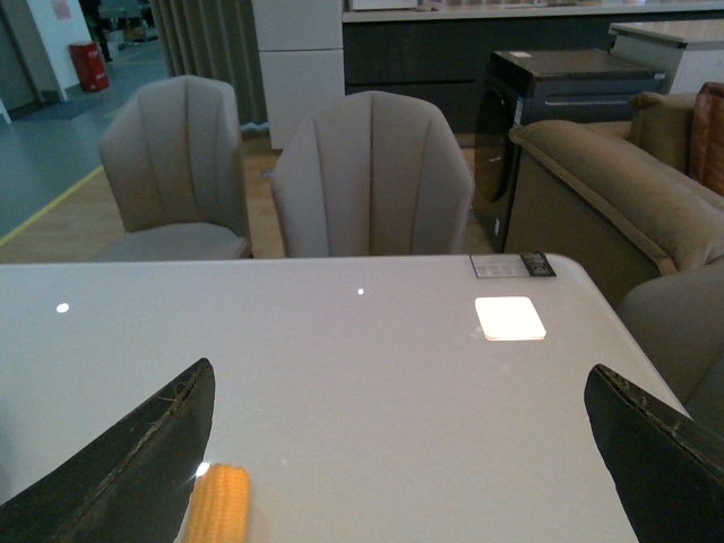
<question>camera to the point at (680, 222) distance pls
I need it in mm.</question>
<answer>992 millimetres.</answer>
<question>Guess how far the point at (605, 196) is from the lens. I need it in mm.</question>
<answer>1228 millimetres.</answer>
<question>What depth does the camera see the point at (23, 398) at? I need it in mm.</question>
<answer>550 millimetres.</answer>
